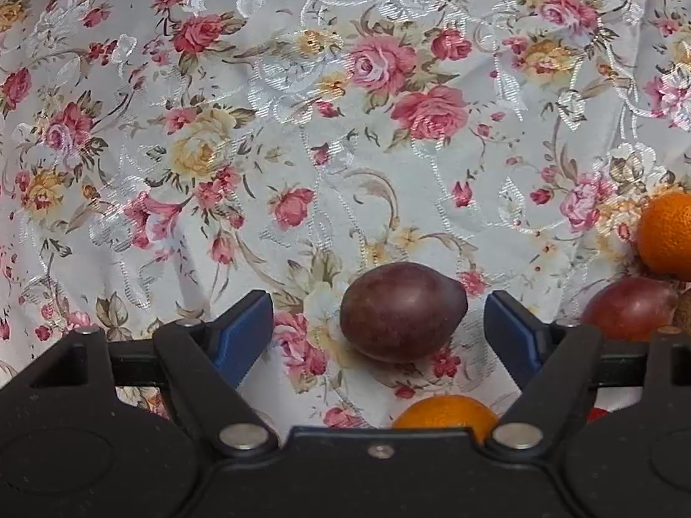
how far away is the floral cloth from the camera in this shot
(Unit: cm) Answer in JSON. Answer: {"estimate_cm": 18.3}
The dark purple fruit at (401, 311): how wide? (Unit: cm) Answer in JSON. Answer: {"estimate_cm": 3.7}
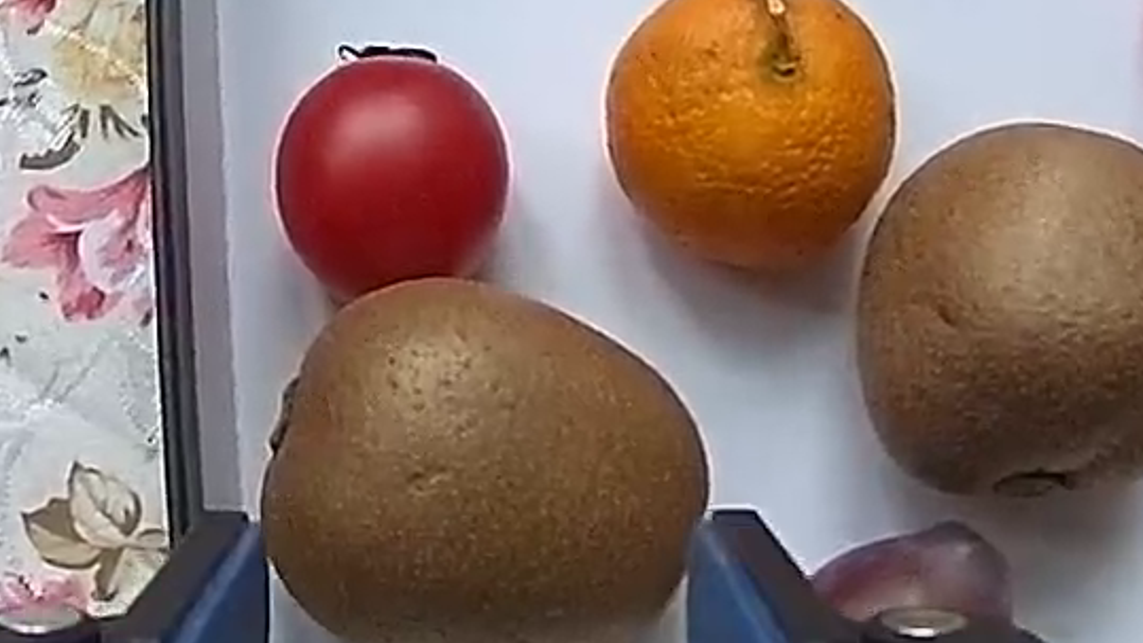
how far away is the mandarin at (755, 85) from the camera in this shot
(Unit: cm) Answer in JSON. Answer: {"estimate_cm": 21.3}
The mandarin at (755, 85): how wide? (Unit: cm) Answer in JSON. Answer: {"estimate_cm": 4.1}
